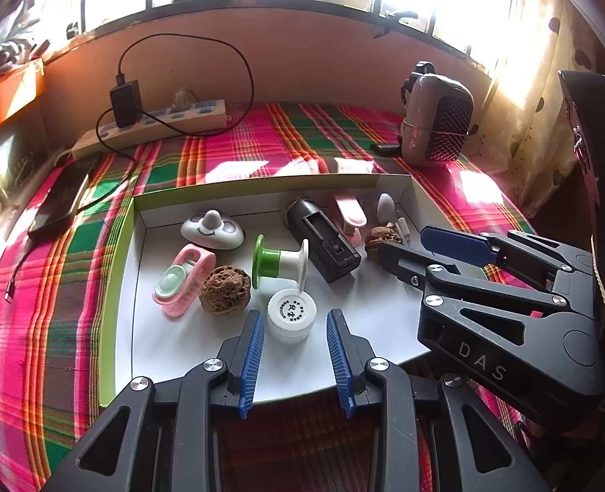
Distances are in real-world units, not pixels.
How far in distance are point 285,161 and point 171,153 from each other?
0.140 meters

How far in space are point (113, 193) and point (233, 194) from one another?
15.3 centimetres

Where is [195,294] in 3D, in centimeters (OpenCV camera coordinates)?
(-6.6, 3.0, 14.3)

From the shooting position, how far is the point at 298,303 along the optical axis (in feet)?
0.438

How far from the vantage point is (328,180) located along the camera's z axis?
0.637 ft

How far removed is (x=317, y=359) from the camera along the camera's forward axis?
0.131 metres

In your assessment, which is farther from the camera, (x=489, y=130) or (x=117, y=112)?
(x=489, y=130)

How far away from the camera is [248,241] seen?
0.590ft

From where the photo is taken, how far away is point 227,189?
17.4 cm

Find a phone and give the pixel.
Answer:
(62, 201)

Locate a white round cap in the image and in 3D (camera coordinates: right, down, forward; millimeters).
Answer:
[291, 313], at (-6, 36, 129)

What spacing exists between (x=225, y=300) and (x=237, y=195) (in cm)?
8.7

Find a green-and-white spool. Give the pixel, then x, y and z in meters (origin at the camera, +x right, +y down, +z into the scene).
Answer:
(280, 262), at (-0.012, 0.009, 0.142)

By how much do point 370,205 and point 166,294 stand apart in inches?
7.15

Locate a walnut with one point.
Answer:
[382,238]

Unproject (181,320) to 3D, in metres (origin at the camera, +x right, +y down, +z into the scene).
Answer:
(-0.074, 0.045, 0.134)

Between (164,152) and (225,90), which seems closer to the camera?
(164,152)

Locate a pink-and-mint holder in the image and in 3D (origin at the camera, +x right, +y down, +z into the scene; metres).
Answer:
(183, 280), at (-0.067, 0.019, 0.129)

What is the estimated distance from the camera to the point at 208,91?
36.3 cm

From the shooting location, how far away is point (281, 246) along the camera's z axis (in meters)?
0.182

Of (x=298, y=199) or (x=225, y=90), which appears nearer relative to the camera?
(x=298, y=199)

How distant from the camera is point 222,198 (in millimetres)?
179
